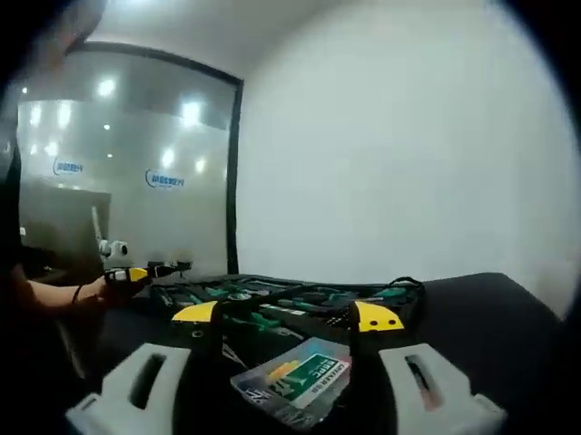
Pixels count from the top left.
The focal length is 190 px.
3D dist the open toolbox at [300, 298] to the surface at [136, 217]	36.1 inches.
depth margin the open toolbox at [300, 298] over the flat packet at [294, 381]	10.1 inches.
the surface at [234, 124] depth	49.1 inches.
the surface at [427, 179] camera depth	18.1 inches.
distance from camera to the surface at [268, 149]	39.4 inches.
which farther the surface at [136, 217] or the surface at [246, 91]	The surface at [246, 91].
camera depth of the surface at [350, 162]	25.8 inches.
